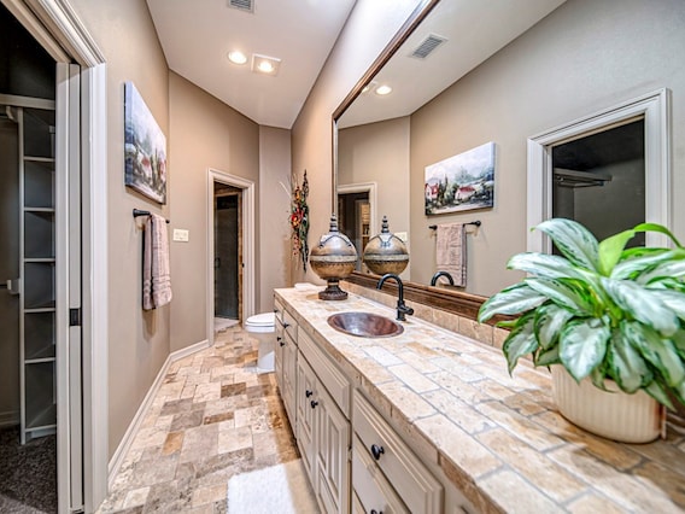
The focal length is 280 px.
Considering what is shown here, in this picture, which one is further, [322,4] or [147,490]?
[322,4]

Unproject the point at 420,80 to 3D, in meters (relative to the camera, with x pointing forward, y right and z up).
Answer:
(1.42, 0.38, 0.88)

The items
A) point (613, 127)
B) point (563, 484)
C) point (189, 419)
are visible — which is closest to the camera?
point (563, 484)

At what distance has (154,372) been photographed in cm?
211

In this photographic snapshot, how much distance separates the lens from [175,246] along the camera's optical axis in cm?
267

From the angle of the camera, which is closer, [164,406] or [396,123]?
[396,123]

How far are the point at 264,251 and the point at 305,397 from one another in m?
2.65

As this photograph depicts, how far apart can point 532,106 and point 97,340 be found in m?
1.93

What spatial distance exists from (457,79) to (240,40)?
204 cm

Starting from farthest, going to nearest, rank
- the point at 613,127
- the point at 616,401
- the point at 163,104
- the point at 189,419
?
the point at 163,104, the point at 189,419, the point at 613,127, the point at 616,401

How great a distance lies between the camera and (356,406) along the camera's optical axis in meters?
0.82

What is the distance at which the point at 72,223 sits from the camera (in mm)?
1126

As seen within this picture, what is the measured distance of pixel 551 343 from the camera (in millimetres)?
542

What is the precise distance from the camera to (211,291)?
314 centimetres

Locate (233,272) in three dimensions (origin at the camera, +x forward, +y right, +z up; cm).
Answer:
(447, -182, -25)

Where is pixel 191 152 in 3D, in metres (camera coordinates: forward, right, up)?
(2.82, -1.60, 1.09)

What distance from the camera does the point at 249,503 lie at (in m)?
1.24

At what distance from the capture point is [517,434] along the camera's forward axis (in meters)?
0.54

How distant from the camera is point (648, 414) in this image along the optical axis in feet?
1.71

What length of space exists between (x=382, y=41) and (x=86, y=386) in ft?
7.70

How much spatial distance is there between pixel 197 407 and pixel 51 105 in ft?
6.94

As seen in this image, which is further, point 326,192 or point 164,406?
point 326,192

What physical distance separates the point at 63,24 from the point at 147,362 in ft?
6.35
